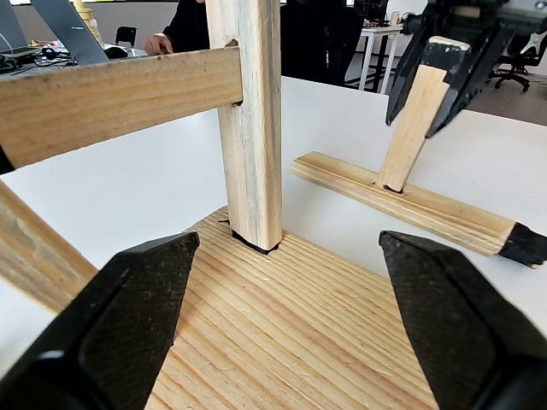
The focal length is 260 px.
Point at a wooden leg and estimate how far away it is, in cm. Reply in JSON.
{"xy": [248, 21], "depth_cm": 12.1}
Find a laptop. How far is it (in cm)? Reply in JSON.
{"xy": [60, 14], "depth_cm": 61.0}
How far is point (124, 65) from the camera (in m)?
0.094
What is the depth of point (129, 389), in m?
0.059
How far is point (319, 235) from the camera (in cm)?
23.5
